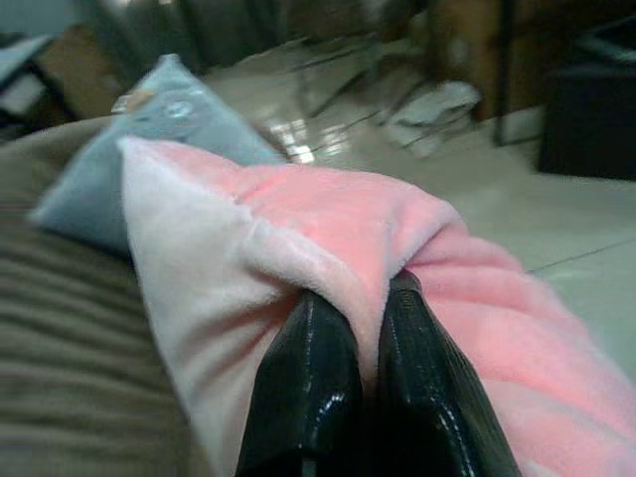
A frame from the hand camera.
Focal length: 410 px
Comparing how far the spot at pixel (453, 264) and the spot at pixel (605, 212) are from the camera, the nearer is the spot at pixel (453, 264).
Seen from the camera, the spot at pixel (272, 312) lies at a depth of 9.4 cm.
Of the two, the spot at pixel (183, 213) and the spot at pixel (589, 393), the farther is the spot at pixel (183, 213).
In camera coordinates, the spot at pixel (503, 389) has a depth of 8.6 cm.
